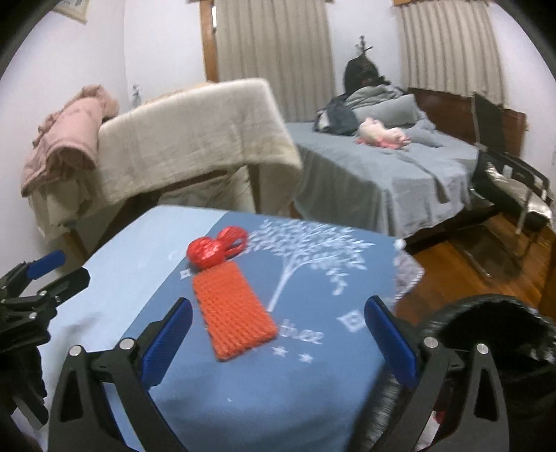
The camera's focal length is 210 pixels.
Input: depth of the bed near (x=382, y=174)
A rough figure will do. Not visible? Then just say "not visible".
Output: It's roughly 69 cm from the lens.
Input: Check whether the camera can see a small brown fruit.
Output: no
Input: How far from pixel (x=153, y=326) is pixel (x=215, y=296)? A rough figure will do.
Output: approx 17 cm
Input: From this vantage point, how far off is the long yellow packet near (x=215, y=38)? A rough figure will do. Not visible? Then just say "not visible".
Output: not visible
